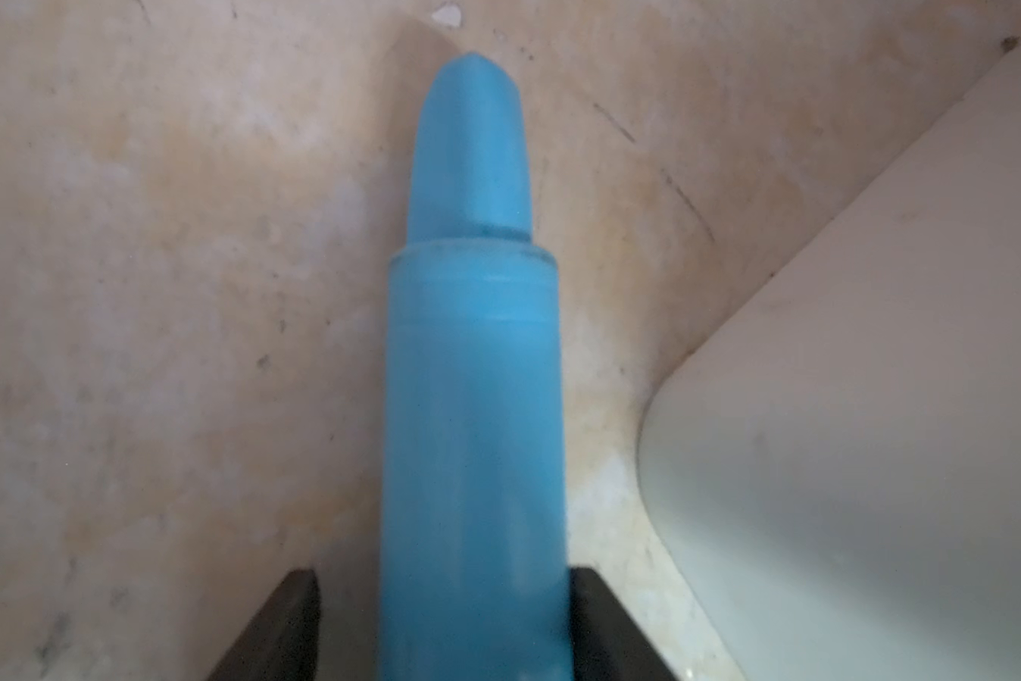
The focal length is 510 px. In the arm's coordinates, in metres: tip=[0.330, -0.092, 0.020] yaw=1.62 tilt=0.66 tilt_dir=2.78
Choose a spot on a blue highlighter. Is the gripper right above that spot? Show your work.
Blue highlighter: at (474, 448)
Spot straight below the gripper: (438, 596)
Gap right in the image ≈ 0.000 m
Gap up in the image ≈ 0.027 m
Image right, in the arm's axes = (cos(yaw), sin(yaw)) = (cos(1.62), sin(1.62)) = (-0.049, 0.999)
Image up, in the arm's axes = (-sin(yaw), cos(yaw)) = (-0.999, -0.049)
Move = gap right · image right + gap up · image up = 0.000 · (-0.049, 0.999) + 0.027 · (-0.999, -0.049) = (-0.027, -0.001) m
Goal = tip + move = (0.330, -0.092) + (-0.027, -0.001) = (0.303, -0.093) m
Length of the move = √((-0.027)² + (-0.001)²) = 0.027 m
Lined up (within 0.02 m)? 0.027 ≥ 0.02, so no
